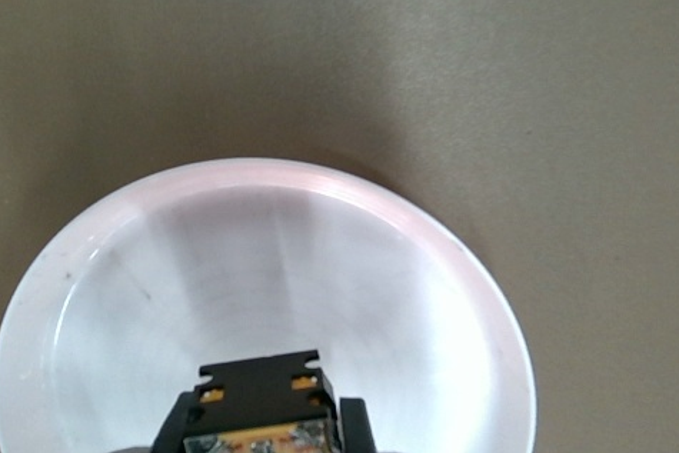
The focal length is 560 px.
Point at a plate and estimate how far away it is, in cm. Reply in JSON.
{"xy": [225, 260], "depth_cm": 18.6}
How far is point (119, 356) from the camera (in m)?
0.20
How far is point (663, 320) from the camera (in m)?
0.19
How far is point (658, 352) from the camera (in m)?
0.19
